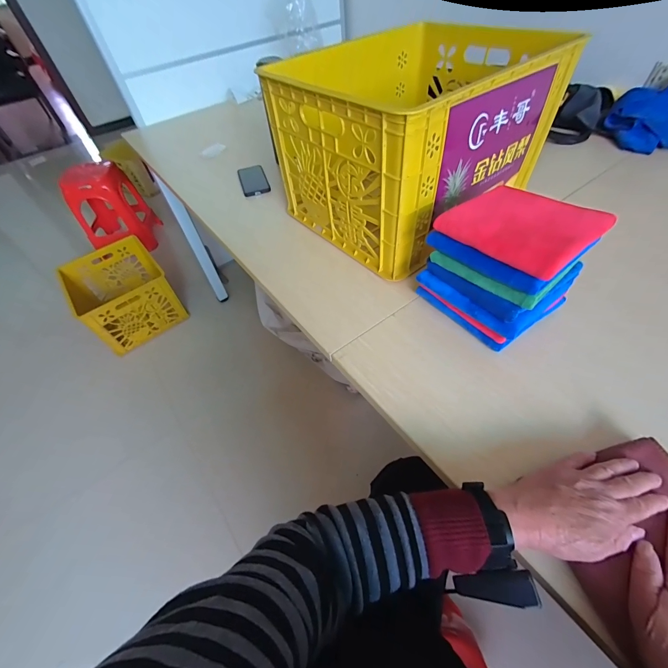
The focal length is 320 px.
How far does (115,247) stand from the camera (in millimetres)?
1808

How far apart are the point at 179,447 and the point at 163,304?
0.765m

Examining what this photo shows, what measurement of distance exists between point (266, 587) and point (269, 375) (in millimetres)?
1465

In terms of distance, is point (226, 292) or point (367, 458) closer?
point (367, 458)

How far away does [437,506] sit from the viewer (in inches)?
12.26

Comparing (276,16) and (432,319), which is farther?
(276,16)

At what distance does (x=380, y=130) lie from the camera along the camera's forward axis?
0.444m

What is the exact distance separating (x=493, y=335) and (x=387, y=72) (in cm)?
74.9

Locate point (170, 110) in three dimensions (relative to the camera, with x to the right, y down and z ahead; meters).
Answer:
(-0.746, -1.017, 1.452)

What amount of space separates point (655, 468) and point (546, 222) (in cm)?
30.9

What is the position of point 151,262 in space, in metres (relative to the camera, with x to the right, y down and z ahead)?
(-1.133, -0.440, 1.978)

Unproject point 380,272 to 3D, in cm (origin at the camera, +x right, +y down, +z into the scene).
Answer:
(9.2, -12.1, 63.1)

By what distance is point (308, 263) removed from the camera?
0.687 metres

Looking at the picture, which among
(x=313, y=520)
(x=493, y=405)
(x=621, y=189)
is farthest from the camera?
(x=621, y=189)

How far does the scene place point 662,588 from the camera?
27.8 centimetres

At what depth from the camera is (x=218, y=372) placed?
177.4 cm

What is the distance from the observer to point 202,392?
5.736 ft

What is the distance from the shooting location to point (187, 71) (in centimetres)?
141.3

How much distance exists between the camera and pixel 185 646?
0.171 m

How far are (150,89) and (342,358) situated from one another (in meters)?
1.594

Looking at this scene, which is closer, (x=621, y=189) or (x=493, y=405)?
(x=493, y=405)

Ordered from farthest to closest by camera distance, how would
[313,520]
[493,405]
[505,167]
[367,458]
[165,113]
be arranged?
[165,113] → [367,458] → [505,167] → [493,405] → [313,520]

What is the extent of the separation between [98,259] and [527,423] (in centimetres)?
215.0
